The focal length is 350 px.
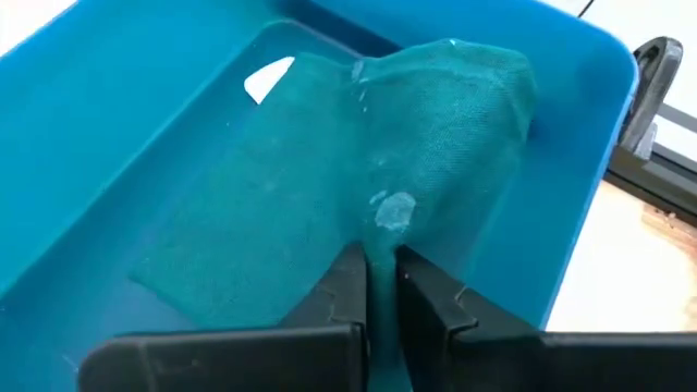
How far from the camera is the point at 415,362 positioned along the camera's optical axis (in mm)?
81

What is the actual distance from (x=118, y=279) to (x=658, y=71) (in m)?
0.264

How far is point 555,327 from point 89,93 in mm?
219

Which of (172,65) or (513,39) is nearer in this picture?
(513,39)

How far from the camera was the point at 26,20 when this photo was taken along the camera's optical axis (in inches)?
8.13

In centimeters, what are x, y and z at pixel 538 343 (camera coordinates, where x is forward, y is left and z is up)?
(3.8, -2.0, -1.6)

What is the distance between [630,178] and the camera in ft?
0.568

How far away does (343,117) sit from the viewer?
18.5cm

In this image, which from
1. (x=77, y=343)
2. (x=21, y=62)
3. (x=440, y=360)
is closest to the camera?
(x=440, y=360)

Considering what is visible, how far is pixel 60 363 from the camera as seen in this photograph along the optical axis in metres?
0.139

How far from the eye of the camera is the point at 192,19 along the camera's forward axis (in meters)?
0.170

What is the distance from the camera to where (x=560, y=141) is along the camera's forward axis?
15.1cm

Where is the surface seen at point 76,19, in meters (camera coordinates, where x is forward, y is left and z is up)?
(0.123, 0.097, 0.063)

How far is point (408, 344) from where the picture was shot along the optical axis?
8.5 cm

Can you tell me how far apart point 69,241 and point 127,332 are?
0.169ft

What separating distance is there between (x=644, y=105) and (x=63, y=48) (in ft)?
0.804

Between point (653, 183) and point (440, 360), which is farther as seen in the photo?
point (653, 183)
